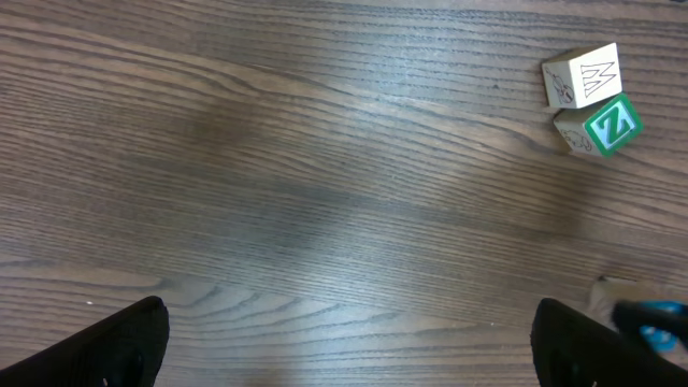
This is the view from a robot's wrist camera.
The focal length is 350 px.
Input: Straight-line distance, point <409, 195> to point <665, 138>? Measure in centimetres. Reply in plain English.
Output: Roughly 19.3 cm in a straight line.
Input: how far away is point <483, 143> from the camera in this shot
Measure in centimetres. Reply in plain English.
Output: About 24.6 cm from the camera.
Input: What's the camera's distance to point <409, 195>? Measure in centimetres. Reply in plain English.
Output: Approximately 25.3 cm.
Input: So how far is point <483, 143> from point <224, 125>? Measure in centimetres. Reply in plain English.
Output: Around 17.8 cm, point to point.
